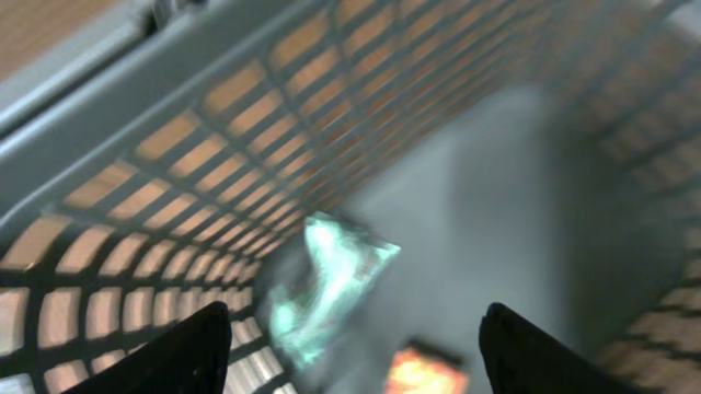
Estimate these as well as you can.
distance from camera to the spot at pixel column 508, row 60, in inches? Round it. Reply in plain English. The z-distance from the camera to the spot at pixel column 508, row 60 is 12 in.
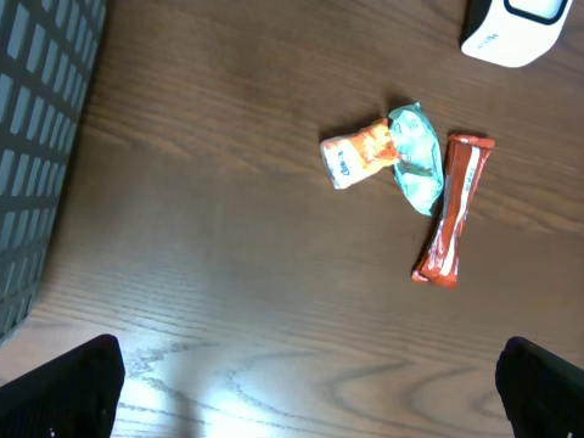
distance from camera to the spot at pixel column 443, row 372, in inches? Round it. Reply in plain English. The z-distance from the camera to the spot at pixel column 443, row 372 is 18 in.
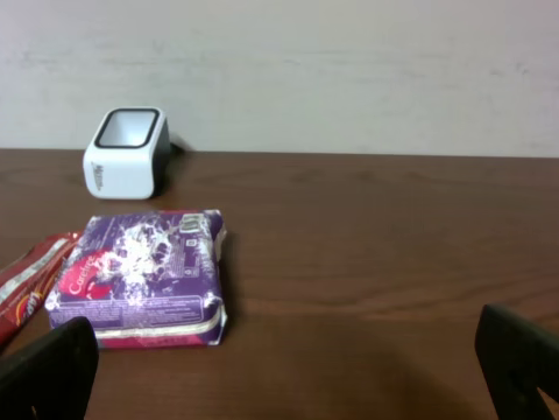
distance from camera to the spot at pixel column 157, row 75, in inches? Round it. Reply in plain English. The z-distance from the camera to the spot at pixel column 157, row 75 is 22 in.
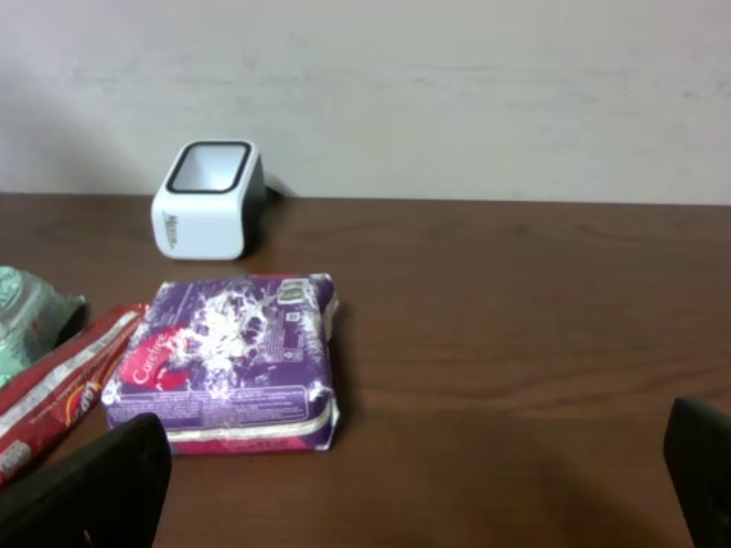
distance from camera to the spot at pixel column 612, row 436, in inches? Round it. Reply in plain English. The z-distance from the camera to the spot at pixel column 612, row 436 is 11 in.
